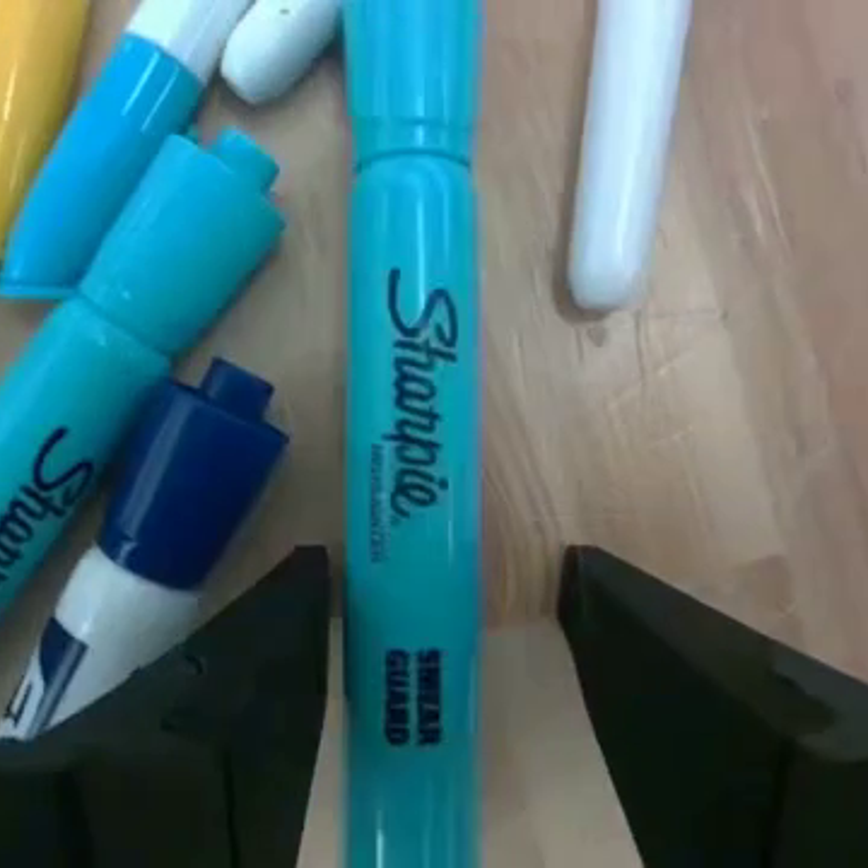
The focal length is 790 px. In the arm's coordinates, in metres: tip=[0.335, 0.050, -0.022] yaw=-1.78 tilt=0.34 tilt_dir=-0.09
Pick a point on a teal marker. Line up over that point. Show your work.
Teal marker: at (408, 413)
Going straight down, the gripper lands at: (450, 572)
Error right in the picture ≈ -0.007 m
Error up in the picture ≈ 0.021 m
Picture right, in the arm's axes = (cos(yaw), sin(yaw)) = (cos(-1.78), sin(-1.78)) = (-0.208, -0.978)
Picture up, in the arm's axes = (-sin(yaw), cos(yaw)) = (0.978, -0.208)
Move = error right × picture right + error up × picture up = -0.007 × (-0.208, -0.978) + 0.021 × (0.978, -0.208) = (0.022, 0.002) m
Goal = tip + move = (0.335, 0.050) + (0.022, 0.002) = (0.357, 0.052) m
Length of the move = √(0.022² + 0.002²) = 0.022 m
Lined up before moving (within 0.02 m)? 0.022 ≥ 0.02, so no
